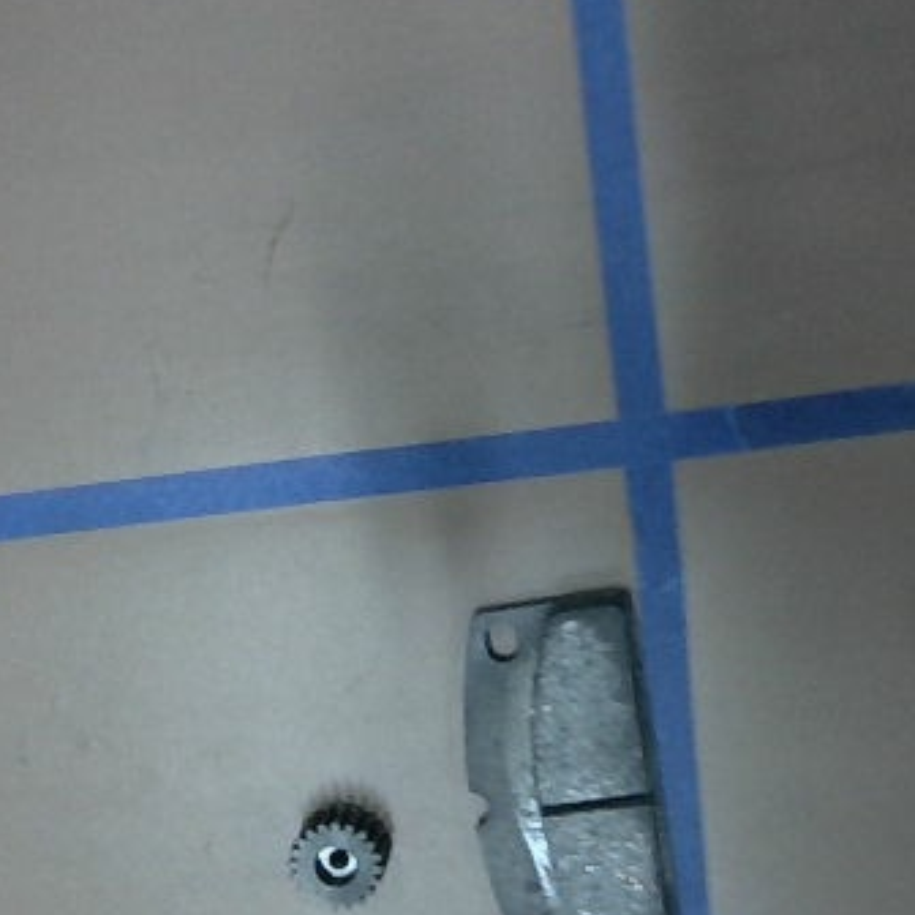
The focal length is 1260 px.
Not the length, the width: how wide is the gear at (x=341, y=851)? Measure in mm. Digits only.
21
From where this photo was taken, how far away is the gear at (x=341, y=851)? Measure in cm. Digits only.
28.7
